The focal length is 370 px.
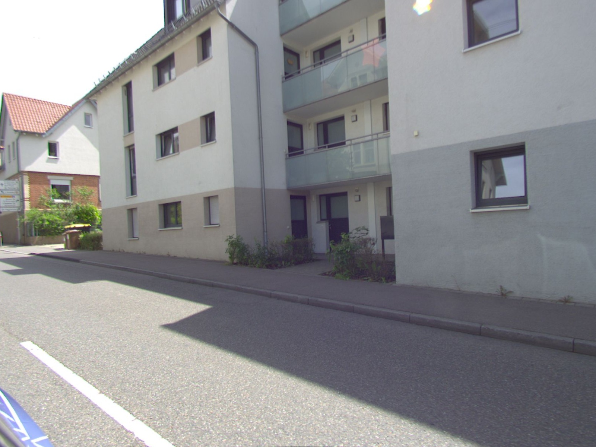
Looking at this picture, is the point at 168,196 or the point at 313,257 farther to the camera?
the point at 168,196

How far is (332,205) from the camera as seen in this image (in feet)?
47.7

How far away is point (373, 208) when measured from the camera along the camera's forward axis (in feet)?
42.5

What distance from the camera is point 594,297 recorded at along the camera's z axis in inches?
219

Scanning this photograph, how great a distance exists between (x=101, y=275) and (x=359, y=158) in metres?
8.52

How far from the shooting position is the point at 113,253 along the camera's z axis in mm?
17188

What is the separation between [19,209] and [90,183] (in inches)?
205

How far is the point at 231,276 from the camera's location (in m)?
9.42

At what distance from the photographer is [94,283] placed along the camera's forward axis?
967 centimetres

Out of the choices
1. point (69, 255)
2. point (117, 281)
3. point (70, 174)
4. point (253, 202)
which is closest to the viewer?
point (117, 281)

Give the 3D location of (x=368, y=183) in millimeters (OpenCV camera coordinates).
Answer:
(2524, -1359, 13076)

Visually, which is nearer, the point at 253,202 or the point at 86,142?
the point at 253,202

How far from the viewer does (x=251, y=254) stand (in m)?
11.6

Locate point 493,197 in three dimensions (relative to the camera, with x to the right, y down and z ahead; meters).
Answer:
(3.56, -0.47, 6.70)

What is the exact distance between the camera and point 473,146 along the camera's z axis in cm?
670

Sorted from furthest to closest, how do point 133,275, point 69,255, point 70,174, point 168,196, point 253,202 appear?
point 70,174, point 69,255, point 168,196, point 253,202, point 133,275

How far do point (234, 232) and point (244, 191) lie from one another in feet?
4.52

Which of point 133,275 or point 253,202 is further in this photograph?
point 253,202

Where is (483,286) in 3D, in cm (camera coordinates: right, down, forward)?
(333, 110, 661)

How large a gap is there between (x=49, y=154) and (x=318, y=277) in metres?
28.9

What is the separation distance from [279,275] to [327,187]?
564 centimetres

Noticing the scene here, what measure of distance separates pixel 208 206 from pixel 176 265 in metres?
2.45

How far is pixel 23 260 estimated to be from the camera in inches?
644
